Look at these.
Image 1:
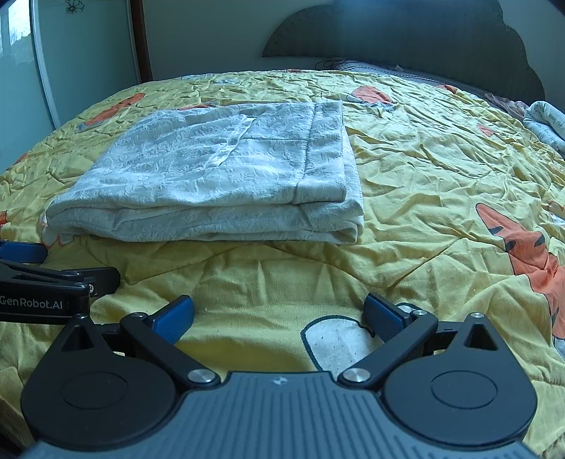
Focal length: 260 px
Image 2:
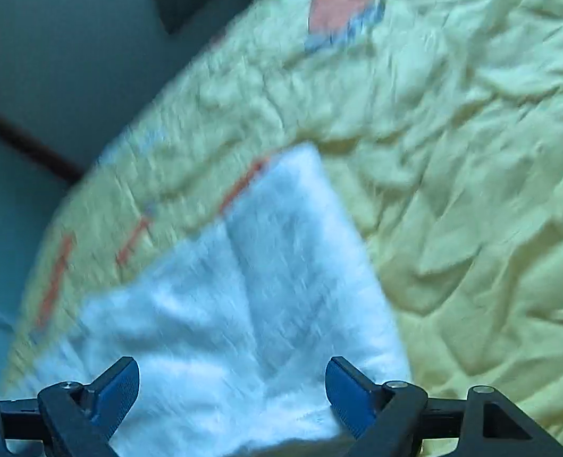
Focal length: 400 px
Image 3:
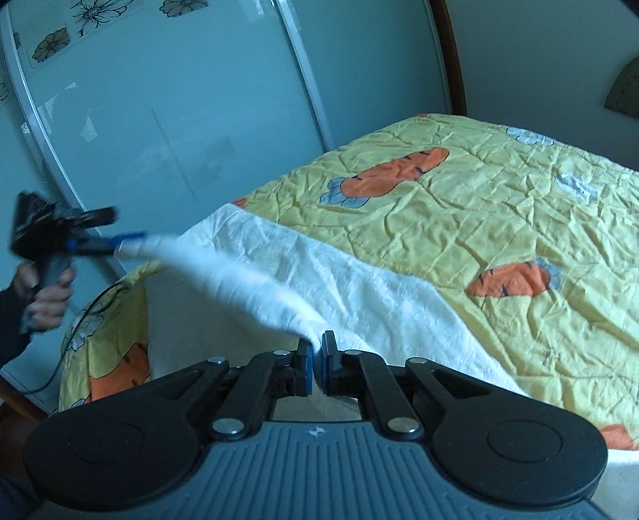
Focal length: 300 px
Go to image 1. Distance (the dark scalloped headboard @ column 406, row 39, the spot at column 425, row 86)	76.7 centimetres
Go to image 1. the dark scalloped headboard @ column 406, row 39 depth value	101.4 centimetres
